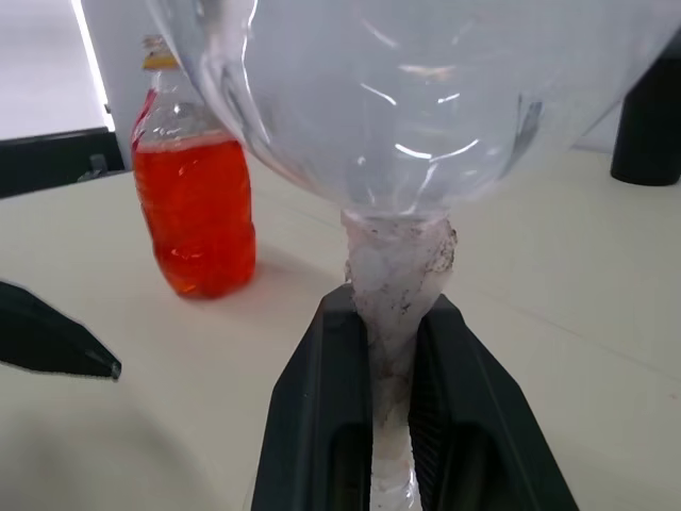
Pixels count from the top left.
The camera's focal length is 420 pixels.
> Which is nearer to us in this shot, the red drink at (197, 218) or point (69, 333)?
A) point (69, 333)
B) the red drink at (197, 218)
A
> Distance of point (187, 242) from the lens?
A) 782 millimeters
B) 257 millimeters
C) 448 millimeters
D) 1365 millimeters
B
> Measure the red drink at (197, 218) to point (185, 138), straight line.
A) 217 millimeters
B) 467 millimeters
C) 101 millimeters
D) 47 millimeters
D
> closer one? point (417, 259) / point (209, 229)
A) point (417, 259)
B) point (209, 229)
A
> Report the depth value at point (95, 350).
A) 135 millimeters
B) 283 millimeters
A
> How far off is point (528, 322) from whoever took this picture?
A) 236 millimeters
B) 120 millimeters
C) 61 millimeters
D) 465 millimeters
A
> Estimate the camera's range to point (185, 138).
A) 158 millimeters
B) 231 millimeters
B
